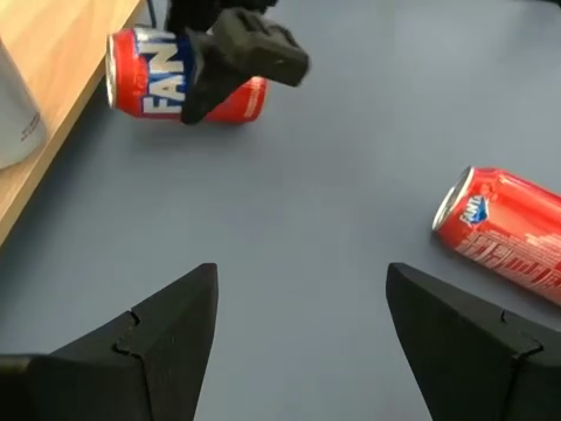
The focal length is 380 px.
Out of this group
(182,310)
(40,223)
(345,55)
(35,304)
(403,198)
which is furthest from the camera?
(345,55)

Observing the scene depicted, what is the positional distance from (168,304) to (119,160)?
0.260 metres

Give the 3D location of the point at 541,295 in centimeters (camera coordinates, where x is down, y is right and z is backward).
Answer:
(5.7, 17.5, -25.7)

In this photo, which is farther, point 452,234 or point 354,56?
point 354,56

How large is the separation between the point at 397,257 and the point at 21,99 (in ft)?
0.885

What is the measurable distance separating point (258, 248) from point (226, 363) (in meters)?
0.082

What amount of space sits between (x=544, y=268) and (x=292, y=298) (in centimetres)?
16.0

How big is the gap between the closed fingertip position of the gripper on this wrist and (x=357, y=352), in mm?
155

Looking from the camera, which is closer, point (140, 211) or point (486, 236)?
point (486, 236)

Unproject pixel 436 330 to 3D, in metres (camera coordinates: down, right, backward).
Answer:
(0.025, 0.033, -0.081)

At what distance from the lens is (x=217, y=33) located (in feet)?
0.637

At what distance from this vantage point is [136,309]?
0.244 ft

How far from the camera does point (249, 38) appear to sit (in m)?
0.185

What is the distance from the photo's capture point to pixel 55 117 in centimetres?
26.9

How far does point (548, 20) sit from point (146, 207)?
553mm

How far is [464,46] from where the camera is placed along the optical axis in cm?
44.6

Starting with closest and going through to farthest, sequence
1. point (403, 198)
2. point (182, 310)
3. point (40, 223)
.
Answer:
point (182, 310)
point (40, 223)
point (403, 198)

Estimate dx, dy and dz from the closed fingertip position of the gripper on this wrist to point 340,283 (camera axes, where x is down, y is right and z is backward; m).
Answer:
(0.031, 0.036, -0.157)

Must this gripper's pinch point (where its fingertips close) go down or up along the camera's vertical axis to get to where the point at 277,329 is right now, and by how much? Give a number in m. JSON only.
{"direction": "down", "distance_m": 0.057}

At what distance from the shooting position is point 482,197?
0.250 m

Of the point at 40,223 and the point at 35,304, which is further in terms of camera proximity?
the point at 40,223

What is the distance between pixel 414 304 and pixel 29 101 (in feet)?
0.822

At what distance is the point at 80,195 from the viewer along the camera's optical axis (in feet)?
0.930

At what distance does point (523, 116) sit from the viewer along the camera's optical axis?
38.7 cm

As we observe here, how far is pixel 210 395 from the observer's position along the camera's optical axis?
0.719 feet

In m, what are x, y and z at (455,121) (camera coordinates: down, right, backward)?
(-0.087, 0.169, -0.373)

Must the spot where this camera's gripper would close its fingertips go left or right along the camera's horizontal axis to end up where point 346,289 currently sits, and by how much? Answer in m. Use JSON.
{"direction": "right", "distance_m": 0.039}
